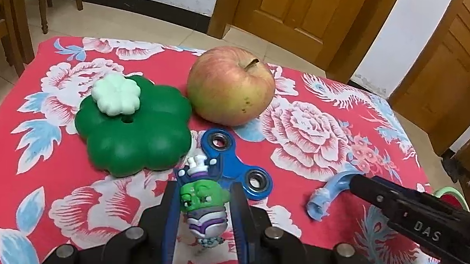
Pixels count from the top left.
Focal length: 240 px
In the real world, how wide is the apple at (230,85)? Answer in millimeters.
That'd be about 66 mm.
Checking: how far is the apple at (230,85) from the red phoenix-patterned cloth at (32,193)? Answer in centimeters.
Best guess: 17.0 cm.
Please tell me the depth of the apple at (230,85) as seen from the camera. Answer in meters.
Roughly 0.173 m.
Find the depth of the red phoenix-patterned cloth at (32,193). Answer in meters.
Close to 0.133 m.
